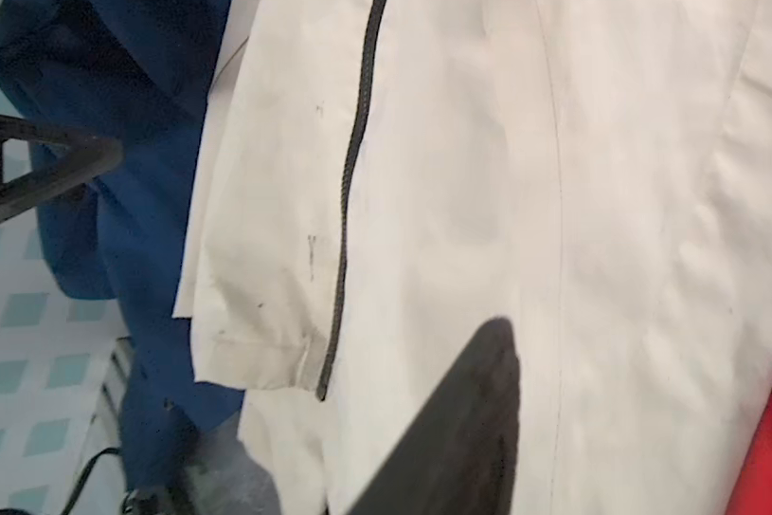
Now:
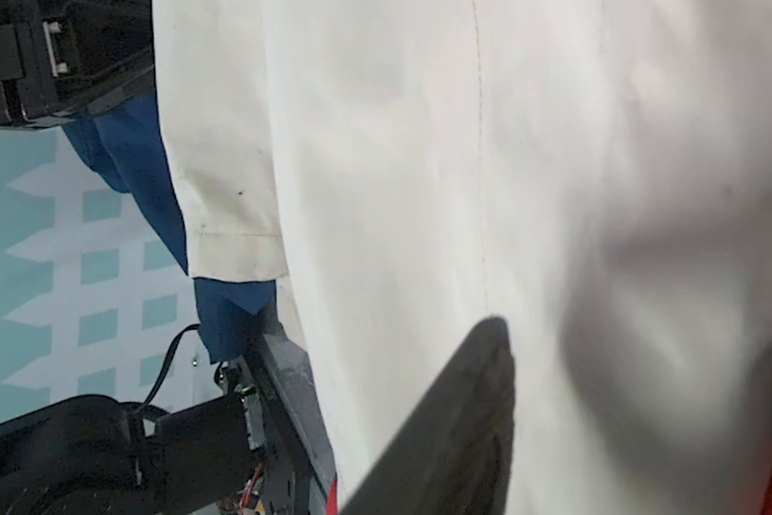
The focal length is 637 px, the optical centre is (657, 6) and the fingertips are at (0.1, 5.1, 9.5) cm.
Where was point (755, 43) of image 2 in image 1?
[745, 241]
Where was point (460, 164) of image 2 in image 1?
[541, 291]
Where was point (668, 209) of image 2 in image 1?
[698, 324]
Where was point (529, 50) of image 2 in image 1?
[603, 223]
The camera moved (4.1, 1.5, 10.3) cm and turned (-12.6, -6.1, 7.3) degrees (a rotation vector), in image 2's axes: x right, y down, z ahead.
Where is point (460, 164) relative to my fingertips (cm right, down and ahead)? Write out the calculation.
In image 1: (541, 291)
Lens distortion: small
Corrected for the turn = (541, 291) rotated by (12.6, 6.1, -7.3) degrees = (641, 141)
Shift in x = 641 - 460 = 181 px
Pixels from centre = 641 - 657 = -16 px
Depth = (focal length * move right - pixels from centre * move ahead) / shift = (637 * 4.1 - (-16) * 10.3) / 181 = (2611.7 - (-164.8)) / 181 = 2776.5 / 181 = 15.3 cm
Right of the camera ~ -4.8 cm
Down from the camera ~ 3.6 cm
Offset = (right, down, depth) - fingertips = (-4.8, 3.6, 15.3) - (0.1, 5.1, 9.5) = (-4.9, -1.5, 5.8) cm
Between the fingers? no
